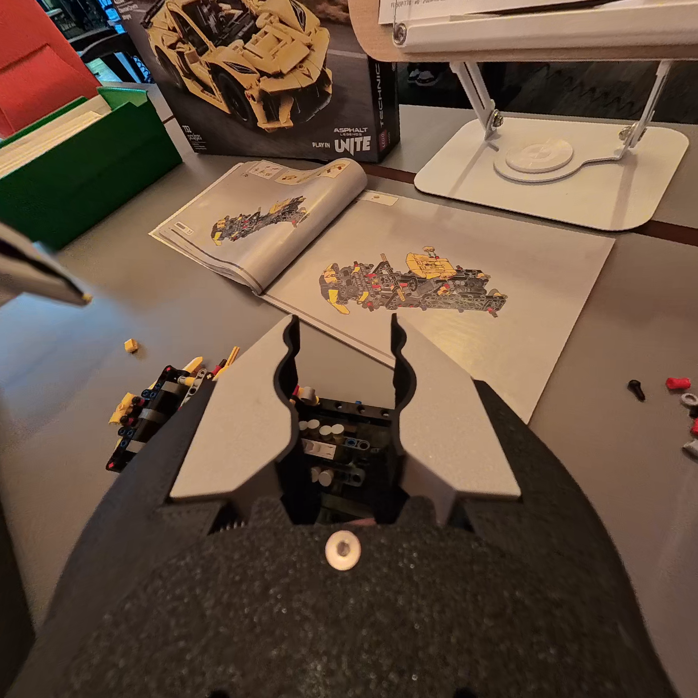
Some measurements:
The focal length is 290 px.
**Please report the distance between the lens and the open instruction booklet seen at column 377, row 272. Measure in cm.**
28.6 cm

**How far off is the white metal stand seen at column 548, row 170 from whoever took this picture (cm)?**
29.7 cm

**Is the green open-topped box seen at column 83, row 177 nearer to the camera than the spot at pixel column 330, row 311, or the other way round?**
The spot at pixel column 330, row 311

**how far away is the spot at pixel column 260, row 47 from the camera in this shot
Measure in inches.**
13.6 in

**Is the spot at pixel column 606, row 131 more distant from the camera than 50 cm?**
No

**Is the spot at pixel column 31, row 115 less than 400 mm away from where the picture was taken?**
No

